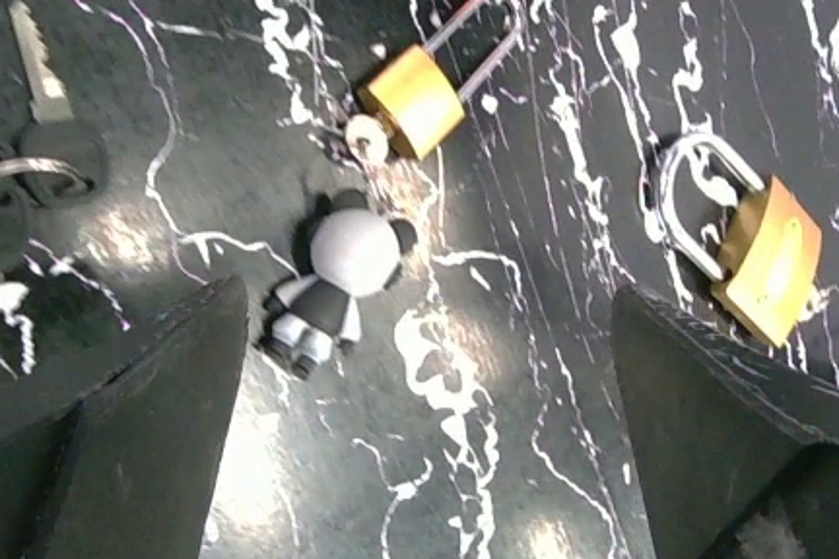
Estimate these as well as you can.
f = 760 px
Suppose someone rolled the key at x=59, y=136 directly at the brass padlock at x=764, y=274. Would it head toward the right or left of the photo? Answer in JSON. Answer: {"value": "right"}
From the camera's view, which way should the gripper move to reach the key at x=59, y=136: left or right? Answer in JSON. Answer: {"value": "left"}
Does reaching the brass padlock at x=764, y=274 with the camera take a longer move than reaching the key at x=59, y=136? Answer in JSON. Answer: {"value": "yes"}
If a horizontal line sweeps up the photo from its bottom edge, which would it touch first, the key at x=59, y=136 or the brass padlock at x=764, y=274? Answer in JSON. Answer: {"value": "the brass padlock"}
